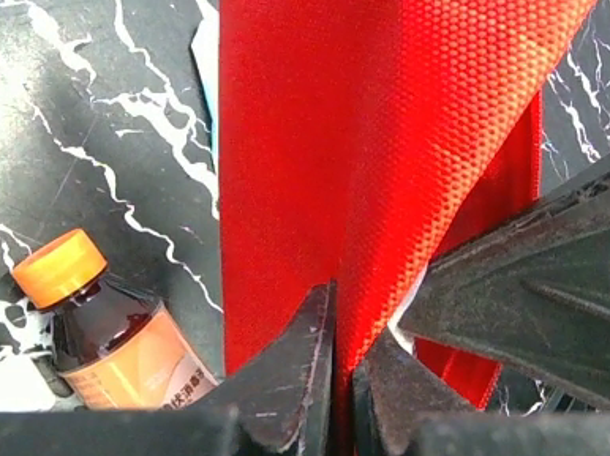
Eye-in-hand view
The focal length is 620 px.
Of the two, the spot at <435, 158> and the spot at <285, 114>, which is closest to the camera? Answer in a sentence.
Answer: Between the spot at <435, 158> and the spot at <285, 114>, the one more in the foreground is the spot at <435, 158>.
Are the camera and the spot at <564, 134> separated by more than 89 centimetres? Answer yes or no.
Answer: No
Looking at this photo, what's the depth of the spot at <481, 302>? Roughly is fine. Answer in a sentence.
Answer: As far as I can tell, the spot at <481, 302> is 15 centimetres from the camera.
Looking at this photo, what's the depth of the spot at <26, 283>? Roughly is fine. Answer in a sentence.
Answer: Looking through the camera, the spot at <26, 283> is about 22 centimetres away.
